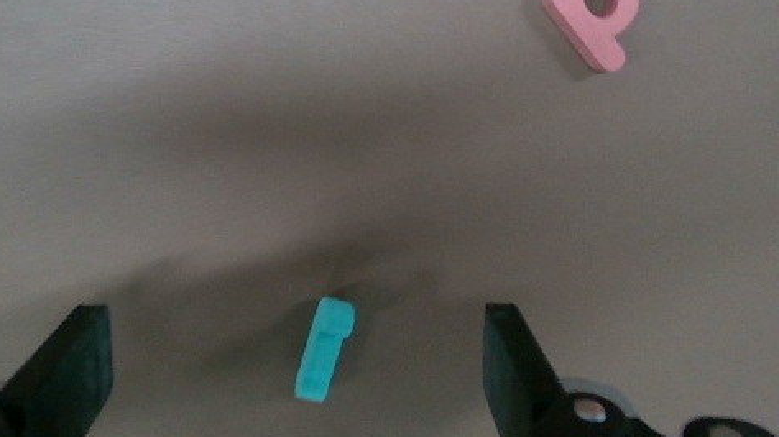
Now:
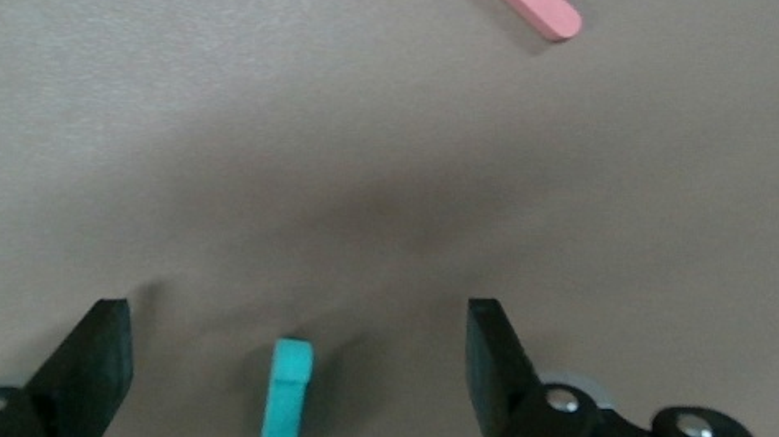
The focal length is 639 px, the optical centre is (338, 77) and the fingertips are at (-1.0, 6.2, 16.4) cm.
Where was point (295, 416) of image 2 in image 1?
[331, 362]
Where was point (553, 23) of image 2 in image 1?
[600, 57]
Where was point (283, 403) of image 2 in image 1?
[322, 351]
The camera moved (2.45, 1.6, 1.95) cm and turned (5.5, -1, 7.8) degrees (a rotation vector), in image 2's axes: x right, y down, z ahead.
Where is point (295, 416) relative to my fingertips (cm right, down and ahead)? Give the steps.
Match in image 1: (331, 362)
Lens distortion: small
Without the rotation = (331, 362) rotated by (-5.5, 1, -7.8) degrees = (387, 436)
Disparity in x = 387 - 295 = 92 px
Pixels from centre = 387 - 338 = 49 px
Depth = (focal length × move right - pixels from centre × move ahead) / disparity = (639 × 2.45 - 49 × 1.95) / 92 = (1565.55 - 95.55) / 92 = 1470 / 92 = 16.0 cm
Right of the camera = (x - centre x) × depth / focal length = (295 - 338) × 16.0 / 639 = -1.1 cm
Down from the camera = (y - centre y) × depth / focal length = (416 - 77) × 16.0 / 639 = 8.5 cm
From the fingertips = (right, down, depth) - fingertips = (-1.1, 8.5, 16.0) - (-1.0, 6.2, 16.4) = (-0.1, 2.3, -0.4) cm
Between the fingers? no
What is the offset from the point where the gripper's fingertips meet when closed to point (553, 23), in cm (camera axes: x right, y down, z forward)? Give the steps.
Match in image 1: (600, 57)
Lens distortion: small
Without the rotation = (600, 57) rotated by (-5.5, 1, -7.8) degrees = (612, 82)
Disparity in x = 612 - 553 = 59 px
Pixels from centre = 612 - 338 = 274 px
Depth = (focal length × move right - pixels from centre × move ahead) / disparity = (639 × 2.45 - 274 × 1.95) / 59 = (1565.55 - 534.3) / 59 = 1031.25 / 59 = 17.5 cm
Right of the camera = (x - centre x) × depth / focal length = (553 - 338) × 17.5 / 639 = 5.9 cm
Down from the camera = (y - centre y) × depth / focal length = (23 - 77) × 17.5 / 639 = -1.5 cm
From the fingertips = (right, down, depth) - fingertips = (5.9, -1.5, 17.5) - (-1.0, 6.2, 16.4) = (6.9, -7.7, 1.1) cm
Between the fingers? no
